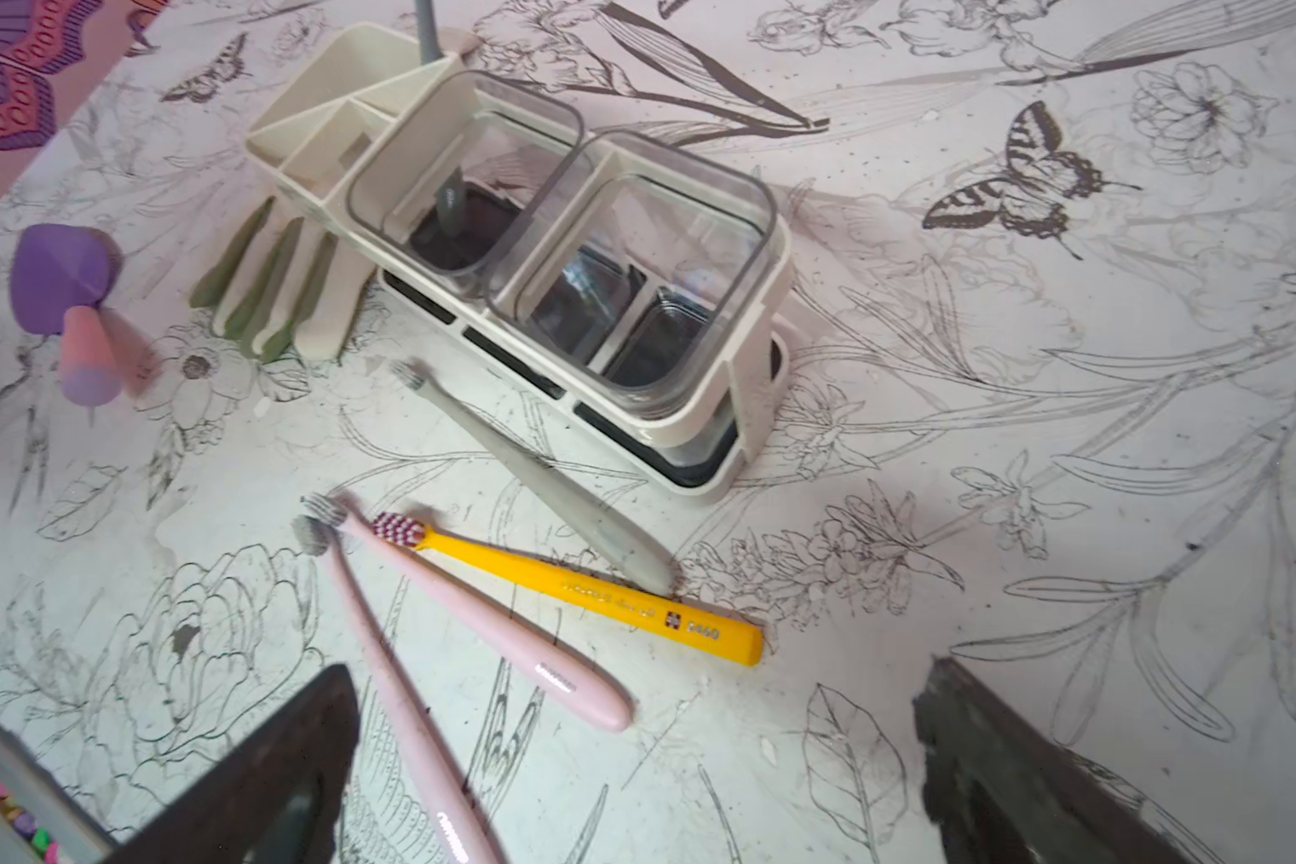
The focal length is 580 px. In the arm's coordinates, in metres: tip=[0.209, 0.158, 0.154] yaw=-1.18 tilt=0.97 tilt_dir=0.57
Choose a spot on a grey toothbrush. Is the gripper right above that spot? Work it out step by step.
Grey toothbrush: at (619, 542)
Going straight down, the gripper lands at: (735, 696)
Error right in the image ≈ -0.045 m
Error up in the image ≈ 0.054 m
Image right, in the arm's axes = (cos(yaw), sin(yaw)) = (cos(-1.18), sin(-1.18)) = (0.381, -0.925)
Image up, in the arm's axes = (-sin(yaw), cos(yaw)) = (0.925, 0.381)
Move = error right × image right + error up × image up = -0.045 × (0.381, -0.925) + 0.054 × (0.925, 0.381) = (0.033, 0.062) m
New position = tip + move = (0.209, 0.158) + (0.033, 0.062) = (0.242, 0.220) m
Distance to move = √(0.033² + 0.062²) = 0.070 m
Lined up (within 0.02 m)? 0.070 ≥ 0.02, so no
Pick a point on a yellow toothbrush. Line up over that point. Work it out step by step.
Yellow toothbrush: at (693, 627)
Going straight down, the gripper lands at: (735, 696)
Error right in the image ≈ -0.015 m
Error up in the image ≈ 0.022 m
Image right, in the arm's axes = (cos(yaw), sin(yaw)) = (cos(-1.18), sin(-1.18)) = (0.381, -0.925)
Image up, in the arm's axes = (-sin(yaw), cos(yaw)) = (0.925, 0.381)
Move = error right × image right + error up × image up = -0.015 × (0.381, -0.925) + 0.022 × (0.925, 0.381) = (0.015, 0.022) m
New position = tip + move = (0.209, 0.158) + (0.015, 0.022) = (0.224, 0.180) m
Distance to move = √(0.015² + 0.022²) = 0.027 m
Lined up to begin with (within 0.02 m)? 0.027 ≥ 0.02, so no
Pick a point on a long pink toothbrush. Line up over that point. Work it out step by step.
Long pink toothbrush: at (557, 670)
Going straight down, the gripper lands at: (735, 696)
Error right in the image ≈ -0.070 m
Error up in the image ≈ 0.008 m
Image right, in the arm's axes = (cos(yaw), sin(yaw)) = (cos(-1.18), sin(-1.18)) = (0.381, -0.925)
Image up, in the arm's axes = (-sin(yaw), cos(yaw)) = (0.925, 0.381)
Move = error right × image right + error up × image up = -0.070 × (0.381, -0.925) + 0.008 × (0.925, 0.381) = (-0.019, 0.068) m
New position = tip + move = (0.209, 0.158) + (-0.019, 0.068) = (0.190, 0.226) m
Distance to move = √((-0.019)² + 0.068²) = 0.071 m
Lined up to begin with (within 0.02 m)? 0.071 ≥ 0.02, so no
